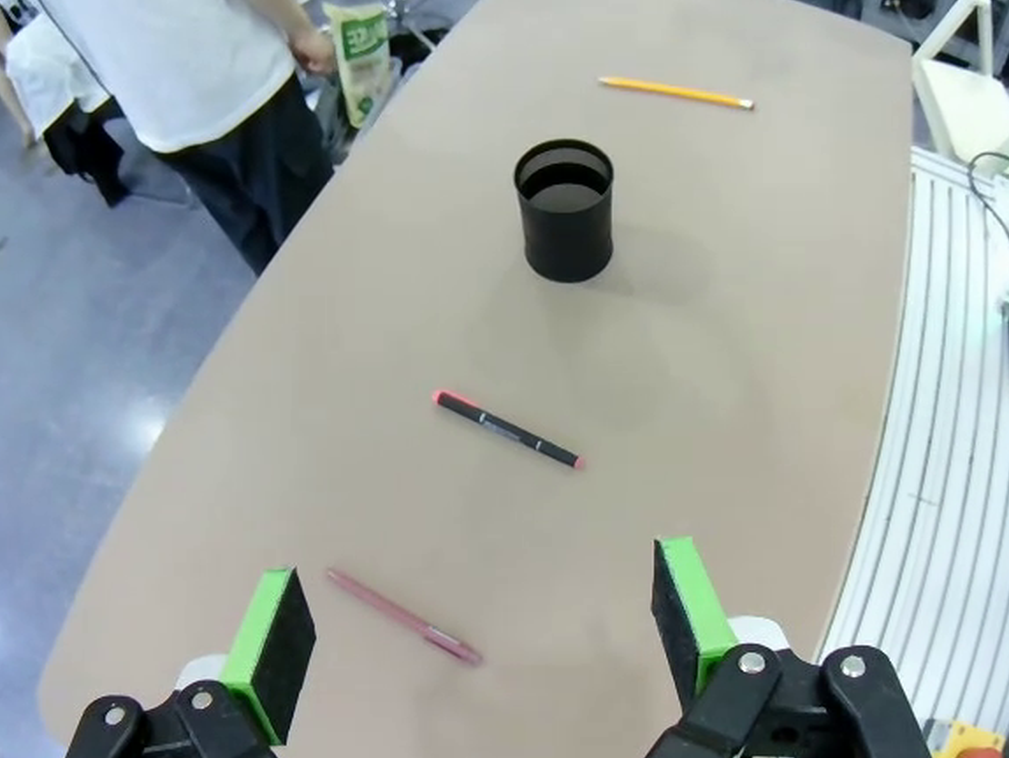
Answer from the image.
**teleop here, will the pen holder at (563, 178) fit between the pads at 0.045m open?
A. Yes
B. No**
B

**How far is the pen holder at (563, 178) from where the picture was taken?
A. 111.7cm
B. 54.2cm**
B

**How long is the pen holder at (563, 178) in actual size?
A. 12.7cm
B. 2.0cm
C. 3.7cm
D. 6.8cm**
A

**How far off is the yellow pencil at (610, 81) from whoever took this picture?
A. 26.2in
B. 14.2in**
A

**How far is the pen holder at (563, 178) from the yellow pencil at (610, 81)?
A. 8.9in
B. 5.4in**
A

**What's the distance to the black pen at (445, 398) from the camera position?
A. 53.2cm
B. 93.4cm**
A

